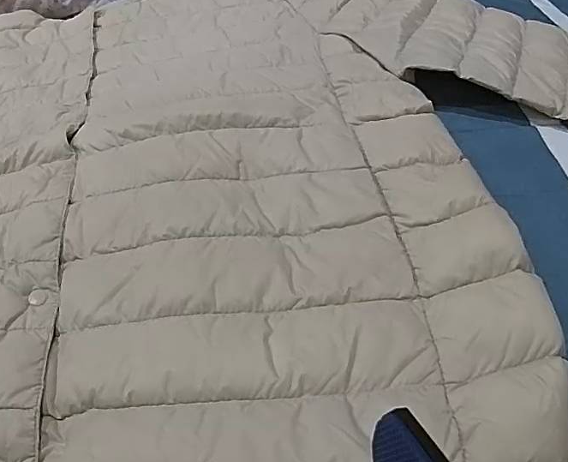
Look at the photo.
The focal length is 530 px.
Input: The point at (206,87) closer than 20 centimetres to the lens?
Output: No.
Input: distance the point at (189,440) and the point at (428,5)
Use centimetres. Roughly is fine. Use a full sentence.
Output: The distance separating the point at (189,440) and the point at (428,5) is roughly 42 centimetres.
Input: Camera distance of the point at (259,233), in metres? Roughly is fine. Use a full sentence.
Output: Looking through the camera, the point at (259,233) is about 0.28 metres away.
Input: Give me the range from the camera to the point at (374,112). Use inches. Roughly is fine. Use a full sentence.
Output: Measured from the camera, the point at (374,112) is 14 inches away.
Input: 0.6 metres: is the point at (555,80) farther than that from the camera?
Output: No.
